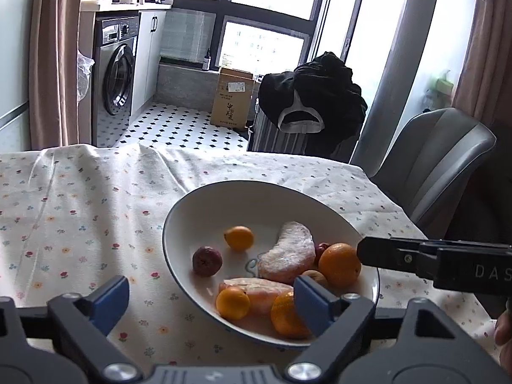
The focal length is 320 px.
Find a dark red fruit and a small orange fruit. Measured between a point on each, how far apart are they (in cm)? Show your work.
Dark red fruit: pixel (208, 261), depth ≈ 26.8 cm
Small orange fruit: pixel (339, 265), depth ≈ 26.8 cm
Gap in the image plane ≈ 12.0 cm
Depth gap = 26.8 - 26.8 = 0.0 cm
Distance = √(gap in the image plane² + depth gap²) = √(12.0² + 0.0²) = 12.0 cm
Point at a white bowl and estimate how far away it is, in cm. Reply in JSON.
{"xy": [199, 219], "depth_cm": 31.2}
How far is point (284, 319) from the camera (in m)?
0.213
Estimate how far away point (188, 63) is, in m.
2.656
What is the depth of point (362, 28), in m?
1.492
